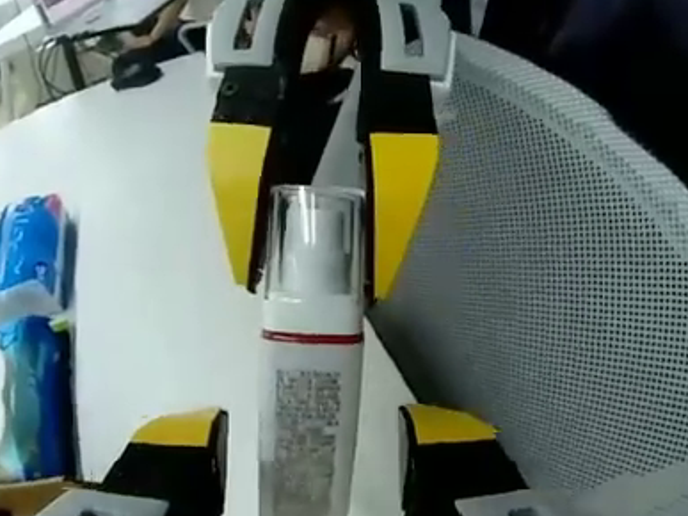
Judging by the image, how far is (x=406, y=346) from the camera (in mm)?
308

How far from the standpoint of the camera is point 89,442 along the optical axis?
21.7 centimetres

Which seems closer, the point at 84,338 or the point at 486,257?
the point at 486,257

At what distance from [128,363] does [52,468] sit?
11.4 cm

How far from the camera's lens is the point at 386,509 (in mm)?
215

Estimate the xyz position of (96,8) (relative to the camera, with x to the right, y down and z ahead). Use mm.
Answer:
(-611, -638, 643)

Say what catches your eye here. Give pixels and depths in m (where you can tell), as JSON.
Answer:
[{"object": "slim white bottle", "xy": [310, 404], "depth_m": 0.092}, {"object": "white mesh chair", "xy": [575, 315]}, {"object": "dark printed shirt", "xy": [680, 31]}, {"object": "table", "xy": [146, 333], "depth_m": 0.282}]

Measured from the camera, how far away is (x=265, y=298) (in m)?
0.10

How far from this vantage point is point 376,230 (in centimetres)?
10.1

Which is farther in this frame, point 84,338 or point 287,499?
point 84,338

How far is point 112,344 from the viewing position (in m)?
0.27

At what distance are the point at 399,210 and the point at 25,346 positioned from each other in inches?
11.36

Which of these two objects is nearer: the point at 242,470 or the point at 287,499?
the point at 287,499

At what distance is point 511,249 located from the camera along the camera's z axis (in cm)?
23.4

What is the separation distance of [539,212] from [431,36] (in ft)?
0.50

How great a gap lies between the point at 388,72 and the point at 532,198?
156 millimetres

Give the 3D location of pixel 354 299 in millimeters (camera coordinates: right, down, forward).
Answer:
(3, 11, 97)

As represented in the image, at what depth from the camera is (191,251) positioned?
339 millimetres
